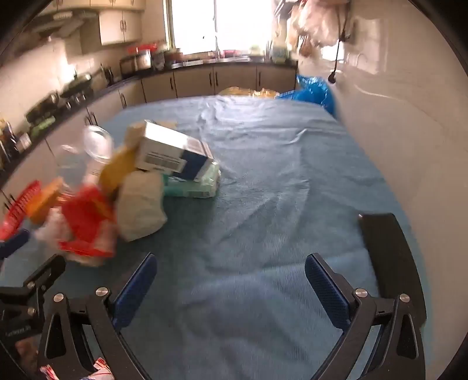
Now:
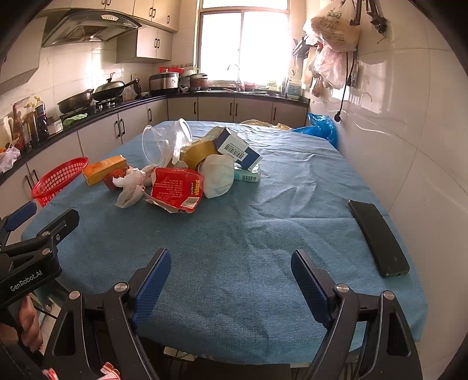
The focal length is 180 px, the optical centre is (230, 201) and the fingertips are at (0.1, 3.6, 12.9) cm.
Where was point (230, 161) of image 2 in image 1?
[154, 183]
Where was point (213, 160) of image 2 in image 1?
[128, 186]
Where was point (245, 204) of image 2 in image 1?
[187, 248]
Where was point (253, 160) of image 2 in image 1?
[198, 166]
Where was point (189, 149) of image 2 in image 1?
[105, 169]
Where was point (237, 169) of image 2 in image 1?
[178, 182]
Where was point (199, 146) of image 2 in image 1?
[117, 161]
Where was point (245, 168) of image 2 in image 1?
[191, 179]
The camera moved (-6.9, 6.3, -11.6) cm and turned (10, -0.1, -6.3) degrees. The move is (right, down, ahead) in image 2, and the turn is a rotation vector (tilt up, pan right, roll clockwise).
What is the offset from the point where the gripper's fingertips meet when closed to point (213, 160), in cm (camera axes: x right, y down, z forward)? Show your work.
In image 1: (128, 186)
Lens distortion: too large to triangulate
Depth ≈ 26.0 cm
Right of the camera ≈ -2.5 cm
Down from the camera ≈ -6.1 cm
From the fingertips = (right, down, depth) - fingertips = (-2.5, -6.1, 26.0) - (0.1, 3.6, 12.9) = (-2.6, -9.7, 13.1) cm
Would the fingertips close on that exact spot? no
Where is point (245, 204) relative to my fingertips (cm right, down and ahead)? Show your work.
In image 1: (187, 248)
Lens distortion: small
Without the rotation = (187, 248) rotated by (-10, 0.1, 6.3) degrees = (178, 278)
Disparity in y = 278 - 204 = 74 px
Pixels from centre = 278 - 201 = 77 px
Depth = (focal length · move down - pixels from centre · move ahead) / disparity = (180 · 6.3 - 77 · (-11.6)) / 74 = (1134 - (-893.2)) / 74 = 2027.2 / 74 = 27.4 cm
Right of the camera = (x - centre x) · depth / focal length = (245 - 230) · 27.4 / 180 = 2.3 cm
Down from the camera = (y - centre y) · depth / focal length = (204 - 201) · 27.4 / 180 = 0.5 cm
From the fingertips = (right, down, depth) - fingertips = (2.3, 0.5, 27.4) - (0.1, 3.6, 12.9) = (2.2, -3.1, 14.5) cm
Would the fingertips close on that exact spot? no
